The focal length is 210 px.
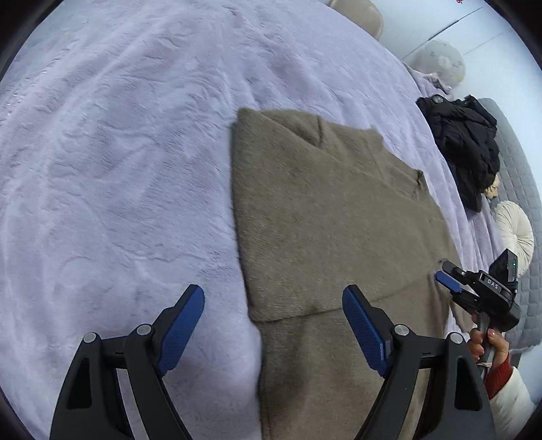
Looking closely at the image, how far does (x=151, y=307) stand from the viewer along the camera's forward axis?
10.3 cm

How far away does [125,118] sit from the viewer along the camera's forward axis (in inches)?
4.11

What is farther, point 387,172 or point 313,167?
point 387,172

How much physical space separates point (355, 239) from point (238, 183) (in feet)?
0.389

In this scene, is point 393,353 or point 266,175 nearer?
point 393,353

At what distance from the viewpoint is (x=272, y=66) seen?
0.195 m

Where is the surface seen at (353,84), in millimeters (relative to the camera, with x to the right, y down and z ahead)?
(143, -253, 279)

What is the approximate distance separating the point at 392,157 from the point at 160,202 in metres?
0.302

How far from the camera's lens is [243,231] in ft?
0.426

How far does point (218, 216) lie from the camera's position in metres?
0.131

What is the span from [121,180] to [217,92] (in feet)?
0.339

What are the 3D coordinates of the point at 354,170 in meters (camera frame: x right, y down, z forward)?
(0.087, -0.063, 0.201)

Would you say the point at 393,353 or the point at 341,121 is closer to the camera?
the point at 393,353

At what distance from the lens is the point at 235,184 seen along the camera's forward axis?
135 millimetres

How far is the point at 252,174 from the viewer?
0.461 ft

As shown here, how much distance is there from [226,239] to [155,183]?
2.32 inches

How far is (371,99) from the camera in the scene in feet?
0.967

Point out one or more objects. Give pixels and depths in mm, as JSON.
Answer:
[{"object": "bed", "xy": [135, 152], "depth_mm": 110}, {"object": "sweater", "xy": [325, 216], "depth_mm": 170}]
